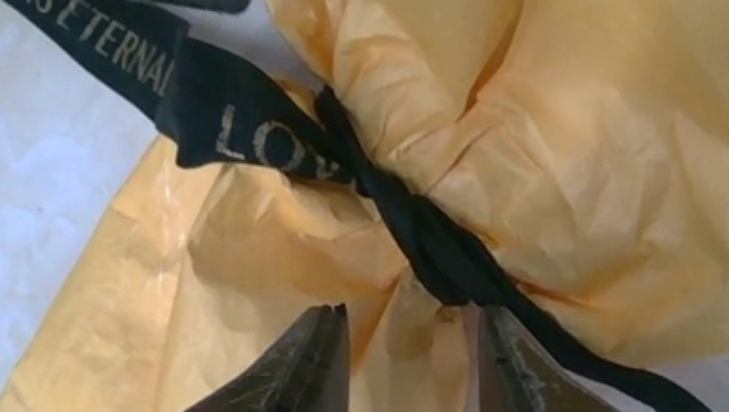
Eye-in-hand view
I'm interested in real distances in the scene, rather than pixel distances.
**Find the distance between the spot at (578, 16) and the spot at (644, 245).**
Around 38 mm, point to point.

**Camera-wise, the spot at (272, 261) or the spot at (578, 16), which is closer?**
Should be the spot at (578, 16).

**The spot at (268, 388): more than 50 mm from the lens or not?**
yes

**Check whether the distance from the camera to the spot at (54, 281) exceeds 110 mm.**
yes

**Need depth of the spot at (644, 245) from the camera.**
Approximately 128 mm.

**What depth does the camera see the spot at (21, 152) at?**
Approximately 254 mm.

